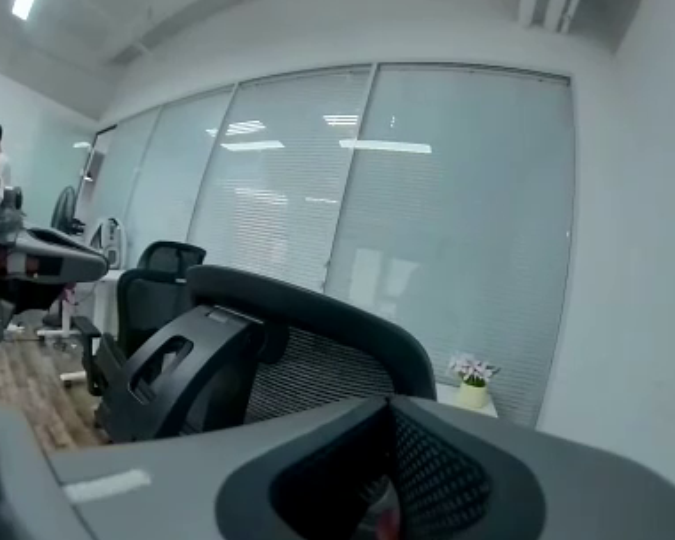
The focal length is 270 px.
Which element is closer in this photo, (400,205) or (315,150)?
(400,205)

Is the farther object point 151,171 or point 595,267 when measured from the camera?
point 151,171

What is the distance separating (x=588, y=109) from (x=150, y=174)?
3026mm

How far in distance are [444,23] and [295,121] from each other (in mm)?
1050

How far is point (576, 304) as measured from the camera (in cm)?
80.2

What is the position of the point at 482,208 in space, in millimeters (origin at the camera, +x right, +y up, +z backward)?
(608, 267, -1020)

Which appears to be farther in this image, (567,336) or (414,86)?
(414,86)

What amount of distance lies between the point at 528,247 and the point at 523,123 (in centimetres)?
60.2

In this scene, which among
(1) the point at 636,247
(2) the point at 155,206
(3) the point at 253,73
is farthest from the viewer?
(2) the point at 155,206

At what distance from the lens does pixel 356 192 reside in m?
1.27

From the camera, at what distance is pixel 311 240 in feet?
4.41

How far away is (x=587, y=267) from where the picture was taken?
794mm

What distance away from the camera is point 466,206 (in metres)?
1.05

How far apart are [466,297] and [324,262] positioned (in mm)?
675

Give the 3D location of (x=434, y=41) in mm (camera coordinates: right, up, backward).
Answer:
(476, 1276, -1157)

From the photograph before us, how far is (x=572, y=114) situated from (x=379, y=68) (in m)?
1.05

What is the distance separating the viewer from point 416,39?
3.940 ft

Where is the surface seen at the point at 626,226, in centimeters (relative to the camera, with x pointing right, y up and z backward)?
(117.8, 18.8, -71.8)

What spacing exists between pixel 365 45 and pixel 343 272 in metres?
1.36

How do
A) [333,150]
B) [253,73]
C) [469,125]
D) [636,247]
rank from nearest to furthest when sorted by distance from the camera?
[636,247], [469,125], [333,150], [253,73]

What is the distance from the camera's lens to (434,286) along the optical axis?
42.60 inches

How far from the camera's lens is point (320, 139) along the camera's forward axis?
138.8 cm

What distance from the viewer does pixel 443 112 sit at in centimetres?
112.4
